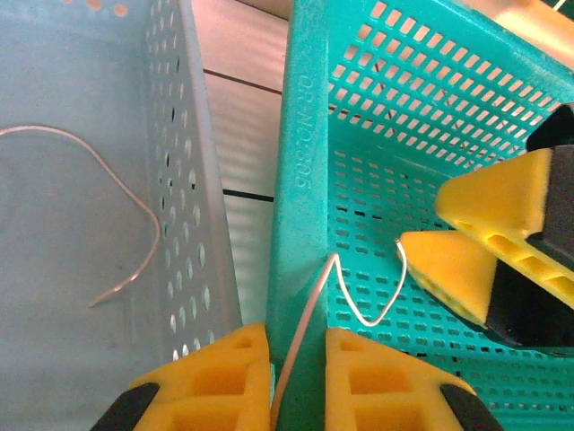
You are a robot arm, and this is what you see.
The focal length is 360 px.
Quick check: is the light blue basket at pixel (102, 75) left or right of the hand in the frame?
=> Left
I need the light blue basket at pixel (102, 75) at the teal basket at pixel (411, 94). Do I move it left or right in the picture?
=> Right
